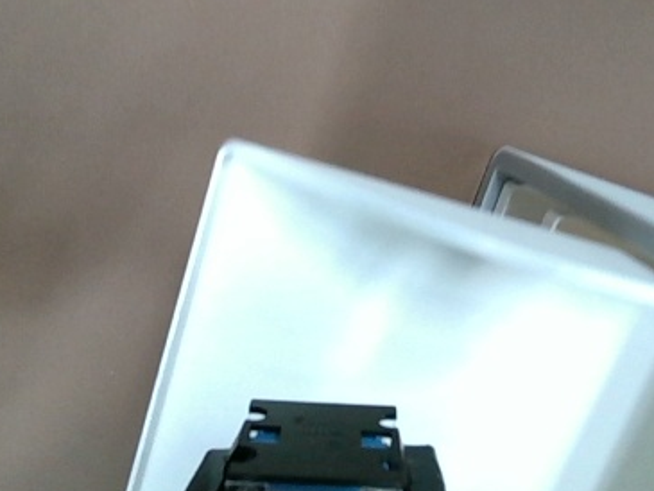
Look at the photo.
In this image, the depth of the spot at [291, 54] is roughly 14.1 inches.
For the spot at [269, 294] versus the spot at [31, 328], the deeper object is the spot at [31, 328].
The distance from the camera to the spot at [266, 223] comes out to 9.5 inches.
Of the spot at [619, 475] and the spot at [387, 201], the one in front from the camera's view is the spot at [387, 201].
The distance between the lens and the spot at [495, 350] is 10.8 inches.
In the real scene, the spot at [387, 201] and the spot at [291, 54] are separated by 7.5 inches, point to point.
